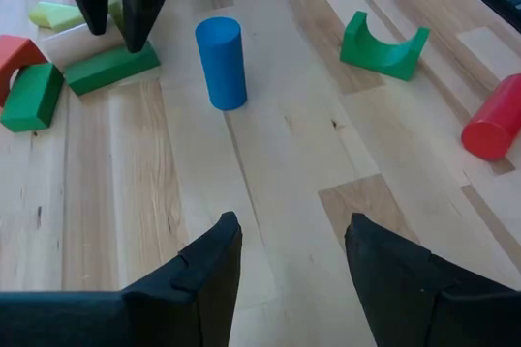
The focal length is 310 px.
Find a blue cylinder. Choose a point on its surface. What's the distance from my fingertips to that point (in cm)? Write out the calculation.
Where the fingertips would meet: pixel (292, 230), depth ≈ 11.0 cm
Blue cylinder: pixel (220, 61), depth ≈ 20.5 cm
Ahead = object depth - fingertip depth = 20.5 - 11.0 = 9.5 cm
Right of the fingertips ≈ -3.8 cm
Down from the fingertips ≈ -9.4 cm
Straight-line distance = sqrt(ahead^2 + right^2 + down^2) = sqrt(9.5^2 + (-3.8)^2 + (-9.4)^2) = 13.9 cm
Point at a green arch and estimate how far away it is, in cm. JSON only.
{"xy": [383, 45], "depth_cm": 26.2}
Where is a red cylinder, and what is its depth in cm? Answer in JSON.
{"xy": [503, 115], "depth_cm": 19.8}
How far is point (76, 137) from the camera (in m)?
0.239
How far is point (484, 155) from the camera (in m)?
0.209
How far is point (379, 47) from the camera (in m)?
0.260
